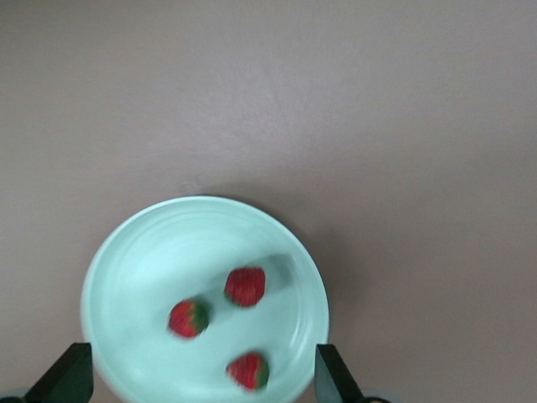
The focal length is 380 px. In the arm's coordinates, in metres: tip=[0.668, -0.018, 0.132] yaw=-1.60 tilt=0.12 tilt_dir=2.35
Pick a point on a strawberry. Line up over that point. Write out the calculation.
Strawberry: pixel (243, 290)
Where the gripper would land: (231, 253)
Error right in the picture ≈ 0.012 m
Error up in the picture ≈ -0.023 m
Picture right, in the arm's axes = (cos(yaw), sin(yaw)) = (cos(-1.60), sin(-1.60)) = (-0.029, -1.000)
Picture up, in the arm's axes = (-sin(yaw), cos(yaw)) = (1.000, -0.029)
Move = error right · picture right + error up · picture up = 0.012 · (-0.029, -1.000) + (-0.023) · (1.000, -0.029) = (-0.023, -0.011) m
Goal = tip + move = (0.668, -0.018) + (-0.023, -0.011) = (0.645, -0.029) m
Length of the move = √((-0.023)² + (-0.011)²) = 0.025 m
Lined up before the move (within 0.02 m)? 0.025 ≥ 0.02, so no
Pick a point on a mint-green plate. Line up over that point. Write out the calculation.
Mint-green plate: pixel (174, 253)
Where the gripper would land: (231, 253)
Error right in the picture ≈ -0.047 m
Error up in the picture ≈ 0.000 m
Picture right, in the arm's axes = (cos(yaw), sin(yaw)) = (cos(-1.60), sin(-1.60)) = (-0.029, -1.000)
Picture up, in the arm's axes = (-sin(yaw), cos(yaw)) = (1.000, -0.029)
Move = error right · picture right + error up · picture up = -0.047 · (-0.029, -1.000) + 0.000 · (1.000, -0.029) = (0.001, 0.047) m
Goal = tip + move = (0.668, -0.018) + (0.001, 0.047) = (0.669, 0.029) m
Length of the move = √(0.001² + 0.047²) = 0.047 m
Lined up before the move (within 0.02 m)? 0.047 ≥ 0.02, so no
